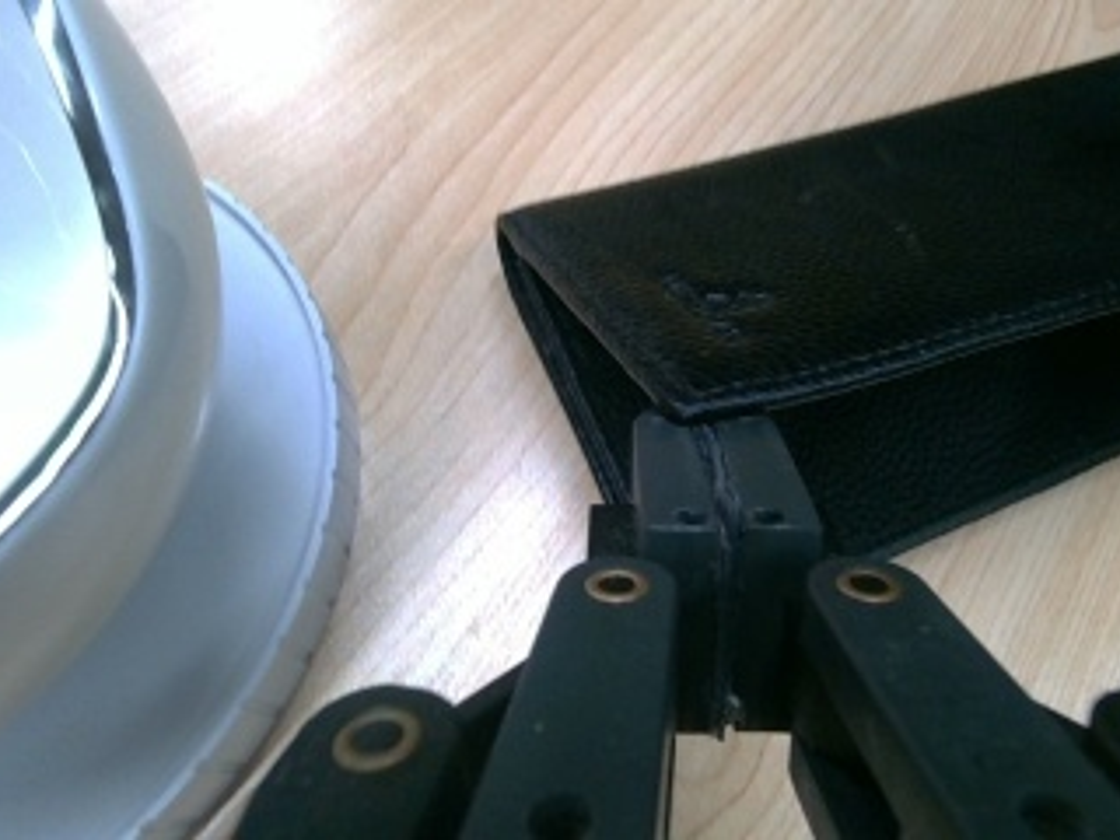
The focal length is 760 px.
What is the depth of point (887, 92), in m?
0.214
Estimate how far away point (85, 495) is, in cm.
7.8
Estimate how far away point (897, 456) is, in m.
0.148
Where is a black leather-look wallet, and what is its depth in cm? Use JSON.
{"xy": [981, 281], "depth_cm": 11.3}
